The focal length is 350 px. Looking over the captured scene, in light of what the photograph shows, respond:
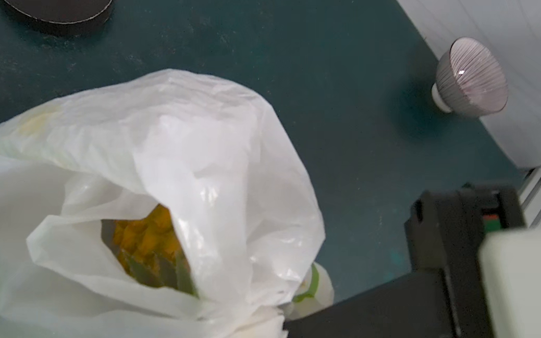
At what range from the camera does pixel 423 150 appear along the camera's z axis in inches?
20.68

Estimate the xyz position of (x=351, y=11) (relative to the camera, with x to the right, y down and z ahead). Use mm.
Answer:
(115, -214, 559)

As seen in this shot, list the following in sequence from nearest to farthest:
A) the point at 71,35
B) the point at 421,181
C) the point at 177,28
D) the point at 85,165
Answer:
the point at 85,165 < the point at 71,35 < the point at 177,28 < the point at 421,181

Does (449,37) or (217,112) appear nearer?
(217,112)

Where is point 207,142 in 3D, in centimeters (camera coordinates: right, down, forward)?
(-2.0, -0.7, 10.7)

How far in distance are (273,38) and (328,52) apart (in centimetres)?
8.4

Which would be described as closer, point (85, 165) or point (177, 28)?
point (85, 165)

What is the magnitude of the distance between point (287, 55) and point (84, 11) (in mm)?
242

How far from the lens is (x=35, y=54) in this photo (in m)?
0.33

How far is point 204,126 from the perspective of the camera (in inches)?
4.21

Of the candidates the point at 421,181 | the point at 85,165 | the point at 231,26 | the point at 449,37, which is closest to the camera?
the point at 85,165

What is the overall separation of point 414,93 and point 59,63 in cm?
47.1

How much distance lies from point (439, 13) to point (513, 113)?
195 mm

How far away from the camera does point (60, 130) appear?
0.11 metres

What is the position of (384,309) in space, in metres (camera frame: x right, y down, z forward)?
(0.038, 0.045, 0.119)

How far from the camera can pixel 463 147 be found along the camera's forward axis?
56.5 cm

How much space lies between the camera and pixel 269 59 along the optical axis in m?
0.46

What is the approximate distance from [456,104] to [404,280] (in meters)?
0.48

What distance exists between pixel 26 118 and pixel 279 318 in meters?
0.11

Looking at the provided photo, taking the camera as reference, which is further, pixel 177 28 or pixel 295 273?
pixel 177 28

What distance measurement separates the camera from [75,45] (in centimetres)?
35.2

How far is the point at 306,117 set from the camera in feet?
1.49

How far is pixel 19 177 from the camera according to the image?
0.12 meters
